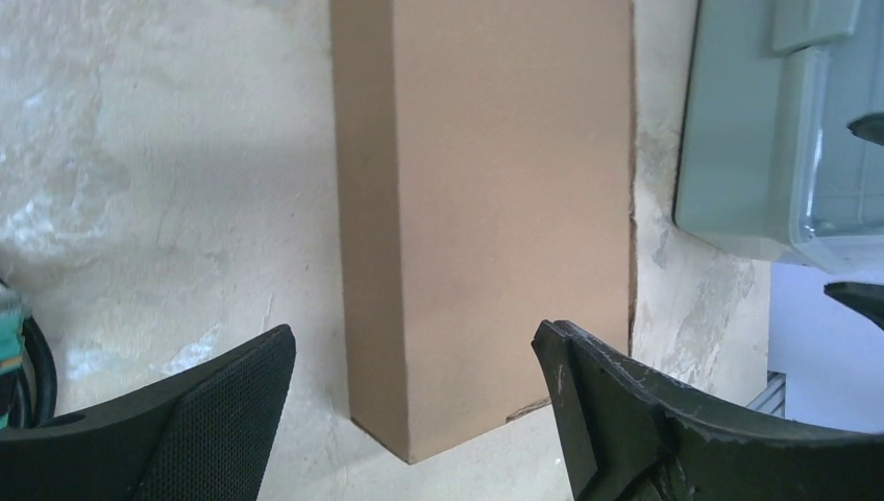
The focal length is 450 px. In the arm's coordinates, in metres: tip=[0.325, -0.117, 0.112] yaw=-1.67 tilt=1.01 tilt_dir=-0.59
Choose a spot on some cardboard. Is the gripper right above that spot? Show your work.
Cardboard: at (483, 84)
Going straight down, the gripper lands at: (310, 301)
Offset right in the image ~ 0.057 m
Offset up in the image ~ 0.105 m
Image right, in the arm's axes = (cos(yaw), sin(yaw)) = (cos(-1.67), sin(-1.67)) = (-0.099, -0.995)
Image up, in the arm's axes = (-sin(yaw), cos(yaw)) = (0.995, -0.099)
Move = offset right * image right + offset up * image up = 0.057 * (-0.099, -0.995) + 0.105 * (0.995, -0.099) = (0.099, -0.067) m
Goal = tip + move = (0.325, -0.117) + (0.099, -0.067) = (0.424, -0.184) m
Length of the move = sqrt(0.099**2 + (-0.067)**2) = 0.120 m
Lined up (within 0.02 m)? 0.120 >= 0.02, so no
